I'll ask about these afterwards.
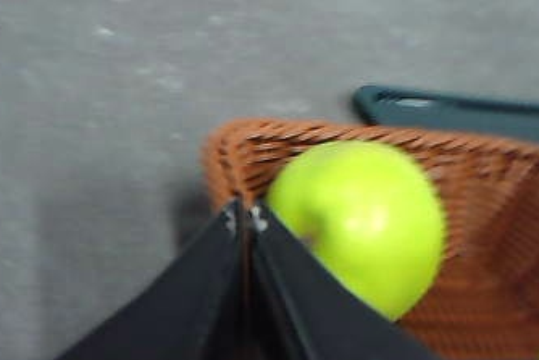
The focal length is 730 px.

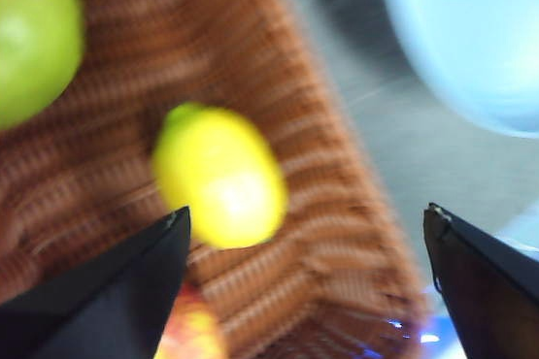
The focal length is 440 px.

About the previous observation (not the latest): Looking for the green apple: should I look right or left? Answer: right
